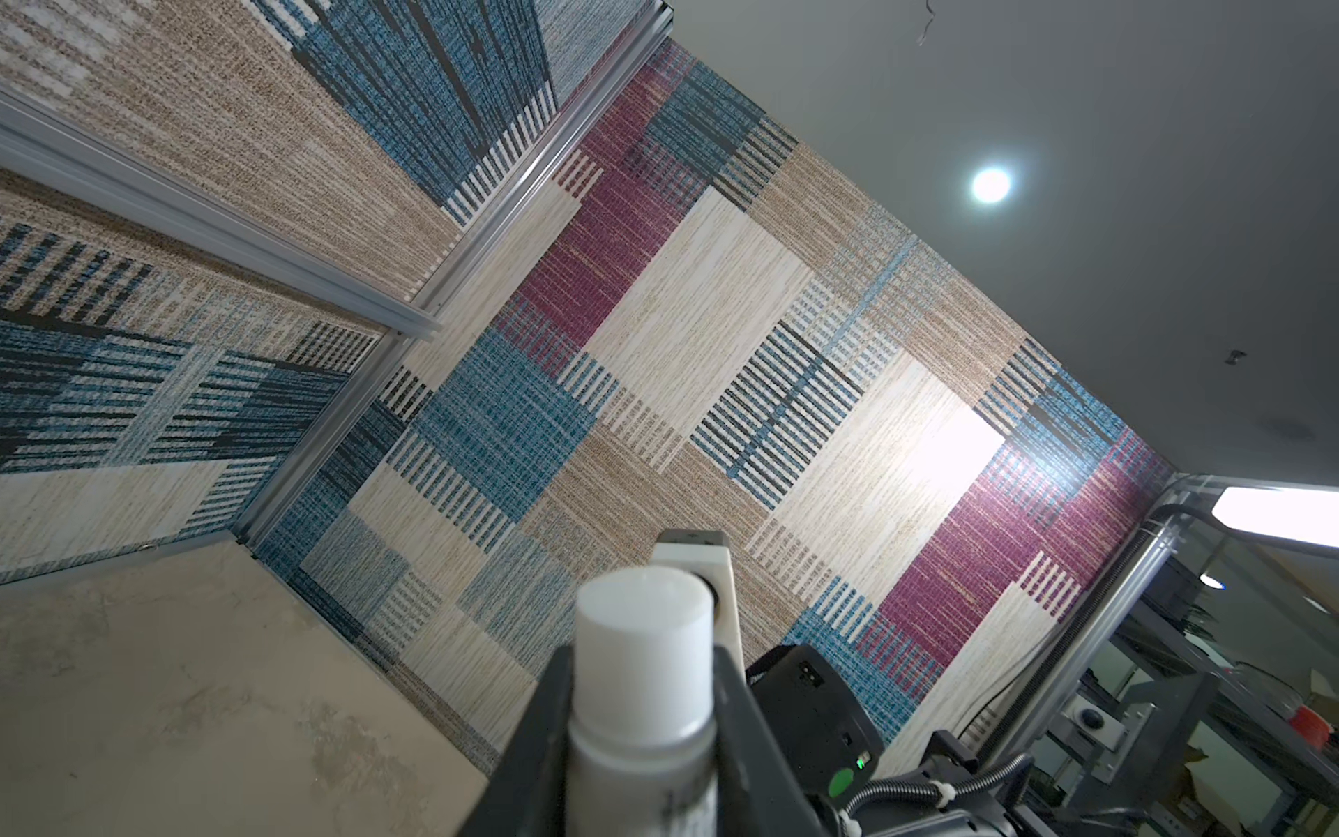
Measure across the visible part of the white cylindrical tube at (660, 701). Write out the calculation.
Real size ≈ 2.2 cm
Edge pixels: (572, 701), (713, 701)
Apparent size = 713 - 572 = 141 px
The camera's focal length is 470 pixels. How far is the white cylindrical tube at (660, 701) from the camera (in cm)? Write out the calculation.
Distance = focal length · real size / apparent size = 470 · 2.2 / 141 = 7.3 cm
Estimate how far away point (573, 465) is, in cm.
69.8
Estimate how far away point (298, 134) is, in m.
0.400
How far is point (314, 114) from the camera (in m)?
0.398
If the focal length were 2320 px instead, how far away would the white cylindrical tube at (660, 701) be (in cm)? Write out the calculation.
Distance = focal length · real size / apparent size = 2320 · 2.2 / 141 = 36.2 cm
